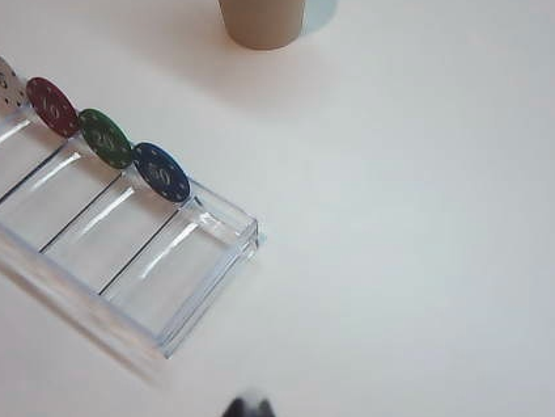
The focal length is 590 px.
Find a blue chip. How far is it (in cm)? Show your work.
Position in the image: (157, 167)
Opposite edges: (135, 146), (186, 197)
Apparent size = √((186 - 135)² + (197 - 146)²) = 72 px
True size ≈ 3.7 cm
Distance = focal length × true size / apparent size = 590 × 3.7 / 72 = 30.3 cm
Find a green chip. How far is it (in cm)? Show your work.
Position in the image: (105, 138)
Opposite edges: (82, 112), (128, 164)
Apparent size = √((128 - 82)² + (164 - 112)²) = 69 px
True size ≈ 3.6 cm
Distance = focal length × true size / apparent size = 590 × 3.6 / 69 = 30.8 cm
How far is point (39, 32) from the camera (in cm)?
40.1
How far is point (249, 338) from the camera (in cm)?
28.4
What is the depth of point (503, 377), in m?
0.275
